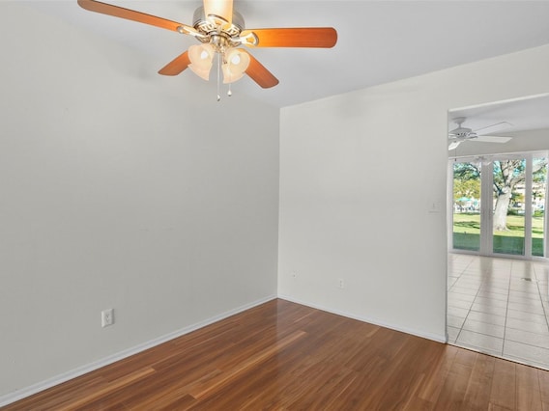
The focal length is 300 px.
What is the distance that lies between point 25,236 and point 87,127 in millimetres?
865

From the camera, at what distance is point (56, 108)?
7.03ft

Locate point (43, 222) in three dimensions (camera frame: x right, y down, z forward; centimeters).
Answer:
(-158, 11, 209)

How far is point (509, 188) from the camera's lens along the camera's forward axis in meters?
6.69

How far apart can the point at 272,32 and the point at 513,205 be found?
7391 millimetres

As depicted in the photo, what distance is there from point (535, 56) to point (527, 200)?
544 cm

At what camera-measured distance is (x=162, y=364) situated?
242 centimetres

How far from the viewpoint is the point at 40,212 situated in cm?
208

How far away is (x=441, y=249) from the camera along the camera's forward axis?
9.30 feet

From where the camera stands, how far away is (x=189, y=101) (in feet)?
9.71

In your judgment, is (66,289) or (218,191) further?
(218,191)

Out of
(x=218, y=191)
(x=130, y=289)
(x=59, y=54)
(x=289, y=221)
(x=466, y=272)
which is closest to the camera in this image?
(x=59, y=54)

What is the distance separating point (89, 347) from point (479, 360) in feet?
10.2

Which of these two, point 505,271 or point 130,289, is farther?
point 505,271

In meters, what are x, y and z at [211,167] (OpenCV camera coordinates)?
(-0.66, -0.40, 3.19)

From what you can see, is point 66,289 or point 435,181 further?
point 435,181

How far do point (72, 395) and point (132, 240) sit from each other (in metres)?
1.11

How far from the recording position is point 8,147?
1947mm

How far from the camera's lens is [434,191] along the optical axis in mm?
2870

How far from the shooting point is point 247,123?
141 inches

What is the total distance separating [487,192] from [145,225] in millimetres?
7473

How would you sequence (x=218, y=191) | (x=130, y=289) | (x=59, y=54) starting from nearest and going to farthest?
(x=59, y=54), (x=130, y=289), (x=218, y=191)

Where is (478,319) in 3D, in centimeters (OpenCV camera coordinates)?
(226, 126, 332)
